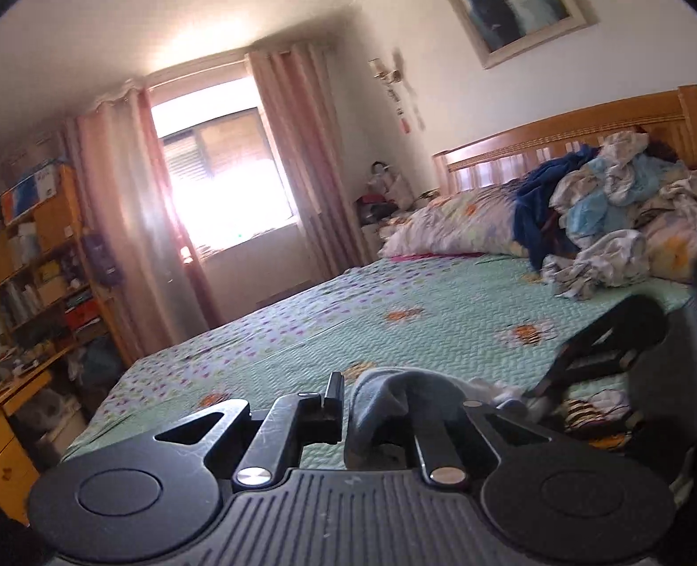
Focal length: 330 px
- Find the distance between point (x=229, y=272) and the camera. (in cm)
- Around 249.2 centimeters.
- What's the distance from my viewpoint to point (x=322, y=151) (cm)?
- Around 260.2 centimeters.
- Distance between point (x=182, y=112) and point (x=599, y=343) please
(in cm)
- Around 300.5 centimeters.
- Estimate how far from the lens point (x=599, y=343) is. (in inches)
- Around 6.4 inches.
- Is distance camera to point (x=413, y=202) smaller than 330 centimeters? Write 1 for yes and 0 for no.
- 1
